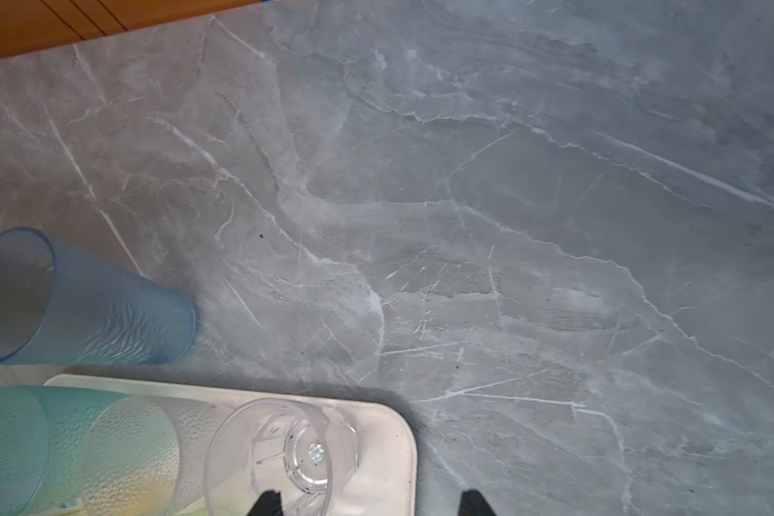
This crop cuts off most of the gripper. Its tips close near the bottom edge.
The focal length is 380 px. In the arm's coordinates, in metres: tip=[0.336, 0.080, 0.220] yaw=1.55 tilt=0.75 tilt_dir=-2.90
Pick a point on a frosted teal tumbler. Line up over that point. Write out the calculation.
Frosted teal tumbler: pixel (20, 442)
Spot straight below the gripper: (436, 433)
Gap right in the picture ≈ -0.250 m
Gap up in the picture ≈ 0.002 m
Picture right, in the arm's axes = (cos(yaw), sin(yaw)) = (cos(1.55), sin(1.55)) = (0.021, 1.000)
Picture up, in the arm's axes = (-sin(yaw), cos(yaw)) = (-1.000, 0.021)
Move = gap right × picture right + gap up × picture up = -0.250 × (0.021, 1.000) + 0.002 × (-1.000, 0.021) = (-0.007, -0.250) m
Target = tip + move = (0.336, 0.080) + (-0.007, -0.250) = (0.329, -0.170) m
Length of the move = √((-0.007)² + (-0.250)²) = 0.250 m
Lined up before the move (within 0.02 m)? 0.250 ≥ 0.02, so no
